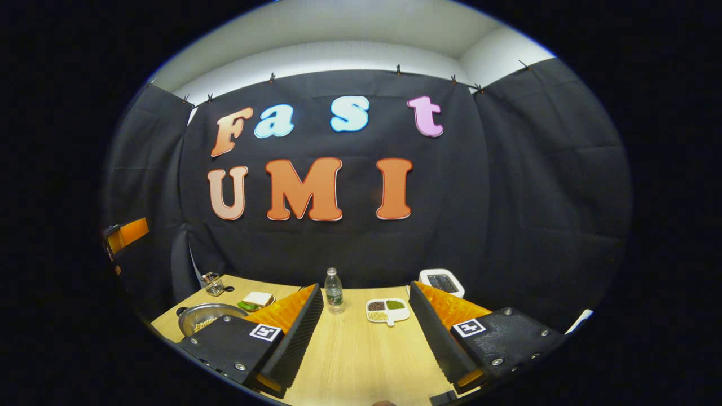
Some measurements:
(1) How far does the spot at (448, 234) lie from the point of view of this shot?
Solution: Measured from the camera, the spot at (448, 234) is 78.5 cm away.
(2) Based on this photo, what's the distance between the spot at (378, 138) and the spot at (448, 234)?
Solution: distance from the spot at (378, 138) to the spot at (448, 234) is roughly 60.8 cm
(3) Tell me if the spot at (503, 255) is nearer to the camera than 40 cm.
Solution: no
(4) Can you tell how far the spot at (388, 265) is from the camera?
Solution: The spot at (388, 265) is at a depth of 79.3 cm.
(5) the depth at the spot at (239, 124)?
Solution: From where the picture was taken, the spot at (239, 124) is about 71.2 cm away.
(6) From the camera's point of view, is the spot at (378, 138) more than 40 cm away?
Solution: yes
